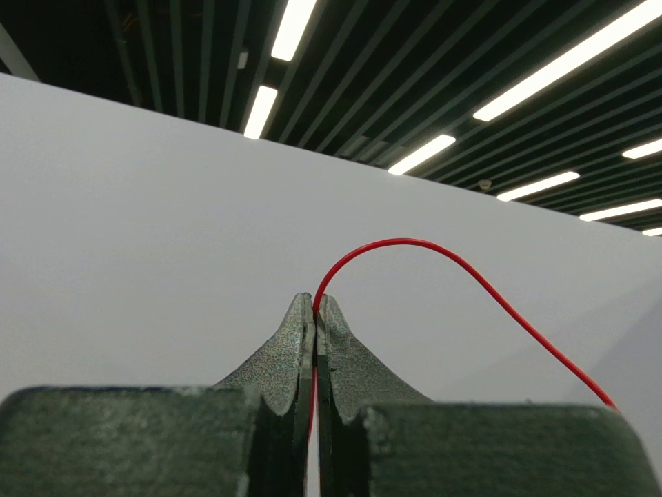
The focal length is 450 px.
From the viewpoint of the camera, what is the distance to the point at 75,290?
450 millimetres

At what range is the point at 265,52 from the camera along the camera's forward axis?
2388mm

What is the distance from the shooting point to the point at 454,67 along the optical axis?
229.0 cm

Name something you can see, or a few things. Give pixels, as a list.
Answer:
- red cable (455, 257)

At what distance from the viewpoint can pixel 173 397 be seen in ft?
0.104

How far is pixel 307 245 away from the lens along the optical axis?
1.760 ft

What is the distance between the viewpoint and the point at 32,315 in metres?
0.435

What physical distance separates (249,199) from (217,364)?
0.189m

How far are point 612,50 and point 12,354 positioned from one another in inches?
92.91

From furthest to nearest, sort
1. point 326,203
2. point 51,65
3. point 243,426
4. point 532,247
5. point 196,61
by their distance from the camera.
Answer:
point 51,65, point 196,61, point 532,247, point 326,203, point 243,426

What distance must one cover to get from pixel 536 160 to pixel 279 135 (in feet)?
6.145

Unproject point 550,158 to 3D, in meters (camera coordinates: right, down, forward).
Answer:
(1.531, -0.629, 3.164)

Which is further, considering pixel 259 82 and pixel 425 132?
pixel 425 132

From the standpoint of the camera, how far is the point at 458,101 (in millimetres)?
2585

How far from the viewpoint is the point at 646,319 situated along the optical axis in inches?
26.91

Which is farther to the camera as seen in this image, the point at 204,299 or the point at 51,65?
the point at 51,65

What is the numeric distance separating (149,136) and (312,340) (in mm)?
462

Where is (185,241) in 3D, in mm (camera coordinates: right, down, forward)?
(-162, -8, 493)
